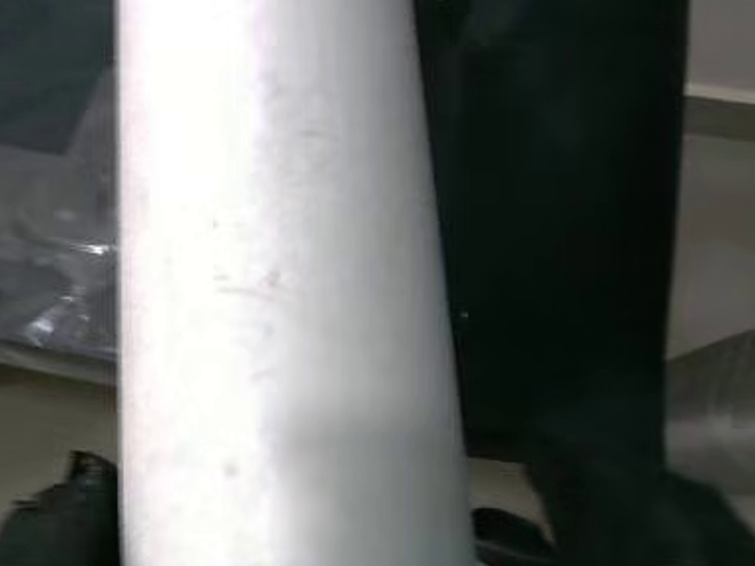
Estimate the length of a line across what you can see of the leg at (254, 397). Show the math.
True size ≈ 3.9 cm
Opposite edges: (119, 401), (458, 392)
Apparent size = √((458 − 119)² + (401 − 392)²) = 339 px
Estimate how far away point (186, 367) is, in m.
0.087
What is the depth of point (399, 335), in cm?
8.7
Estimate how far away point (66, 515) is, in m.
0.088
